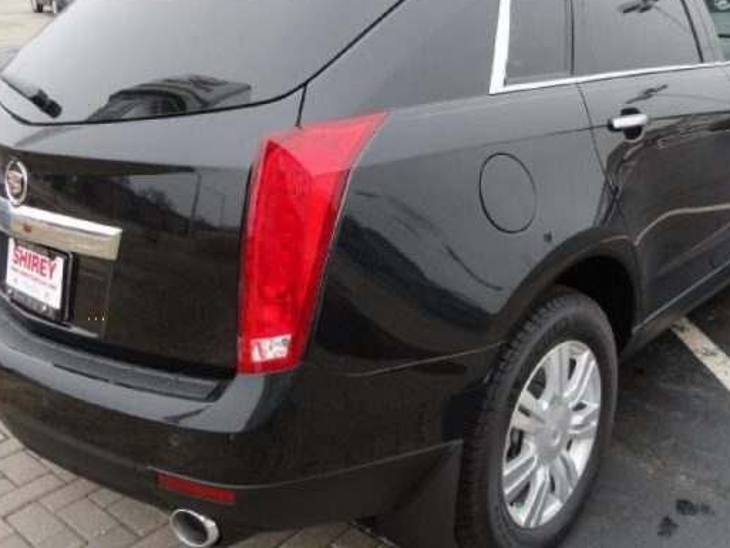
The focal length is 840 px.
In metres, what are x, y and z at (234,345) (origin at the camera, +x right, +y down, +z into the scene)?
(-0.29, 0.16, 1.89)

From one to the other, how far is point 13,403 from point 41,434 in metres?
0.13

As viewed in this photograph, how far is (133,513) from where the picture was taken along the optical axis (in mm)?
2854

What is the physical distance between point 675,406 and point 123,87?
2472 millimetres

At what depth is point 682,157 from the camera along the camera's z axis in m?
2.87

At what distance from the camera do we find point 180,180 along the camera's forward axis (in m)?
1.89

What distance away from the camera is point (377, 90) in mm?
1971

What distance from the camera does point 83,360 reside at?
2134mm

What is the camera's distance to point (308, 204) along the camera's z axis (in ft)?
5.91

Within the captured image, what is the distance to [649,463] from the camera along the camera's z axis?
3042mm

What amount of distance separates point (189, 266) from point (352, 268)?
1.22ft

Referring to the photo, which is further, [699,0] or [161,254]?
[699,0]

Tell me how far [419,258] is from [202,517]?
0.80 meters

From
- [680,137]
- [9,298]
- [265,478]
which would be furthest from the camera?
[680,137]

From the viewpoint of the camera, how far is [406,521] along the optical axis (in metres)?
2.23

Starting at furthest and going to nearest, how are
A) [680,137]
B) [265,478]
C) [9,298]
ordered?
1. [680,137]
2. [9,298]
3. [265,478]

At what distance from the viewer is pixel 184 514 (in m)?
2.09

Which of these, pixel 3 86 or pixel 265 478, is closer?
pixel 265 478

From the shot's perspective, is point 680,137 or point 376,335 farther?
point 680,137

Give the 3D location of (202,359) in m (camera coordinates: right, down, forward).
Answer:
(-0.37, 0.20, 1.94)

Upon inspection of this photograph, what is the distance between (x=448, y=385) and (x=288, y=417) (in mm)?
424

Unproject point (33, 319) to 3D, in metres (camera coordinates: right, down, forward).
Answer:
(-0.89, 0.12, 2.28)

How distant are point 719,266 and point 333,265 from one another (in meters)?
2.19
